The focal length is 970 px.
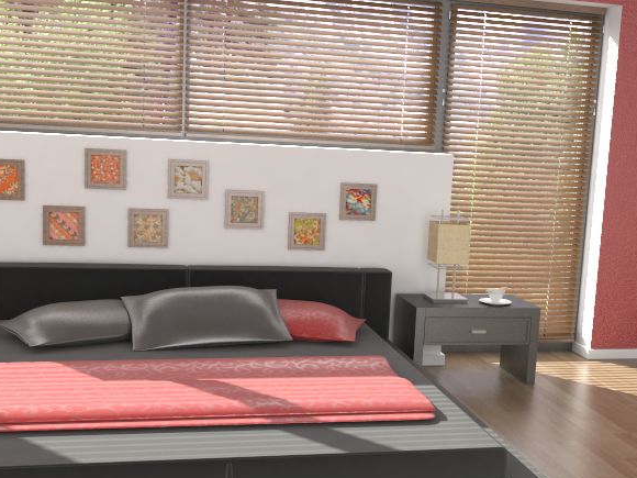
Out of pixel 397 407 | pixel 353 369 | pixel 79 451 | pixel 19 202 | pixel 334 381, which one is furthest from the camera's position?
pixel 19 202

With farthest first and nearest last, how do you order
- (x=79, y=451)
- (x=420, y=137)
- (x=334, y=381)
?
(x=420, y=137), (x=334, y=381), (x=79, y=451)

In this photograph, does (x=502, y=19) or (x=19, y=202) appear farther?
(x=502, y=19)

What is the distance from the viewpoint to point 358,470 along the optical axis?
3.08m

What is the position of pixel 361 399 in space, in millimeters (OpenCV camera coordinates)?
(157, 582, 3511)

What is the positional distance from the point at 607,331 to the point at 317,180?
6.75 ft

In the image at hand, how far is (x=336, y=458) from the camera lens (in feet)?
10.1

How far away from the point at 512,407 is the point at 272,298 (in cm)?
130

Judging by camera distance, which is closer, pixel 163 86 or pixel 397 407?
pixel 397 407

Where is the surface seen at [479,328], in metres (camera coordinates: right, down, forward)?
(0.85, 0.47, 5.10)

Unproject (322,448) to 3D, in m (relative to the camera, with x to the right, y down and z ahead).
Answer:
(0.01, 0.68, 3.11)

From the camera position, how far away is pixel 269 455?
3.04 m

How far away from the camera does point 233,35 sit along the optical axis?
214 inches

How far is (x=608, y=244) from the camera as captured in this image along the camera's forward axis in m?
5.77

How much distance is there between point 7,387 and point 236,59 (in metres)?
2.48

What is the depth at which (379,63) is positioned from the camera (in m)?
5.55

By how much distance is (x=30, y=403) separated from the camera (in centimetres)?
332

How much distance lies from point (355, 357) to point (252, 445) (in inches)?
43.4

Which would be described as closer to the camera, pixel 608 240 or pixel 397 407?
pixel 397 407

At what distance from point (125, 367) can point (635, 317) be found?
11.0 feet

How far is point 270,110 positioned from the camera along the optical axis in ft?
18.1

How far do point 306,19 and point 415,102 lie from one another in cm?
77

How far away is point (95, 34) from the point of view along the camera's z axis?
5.25m
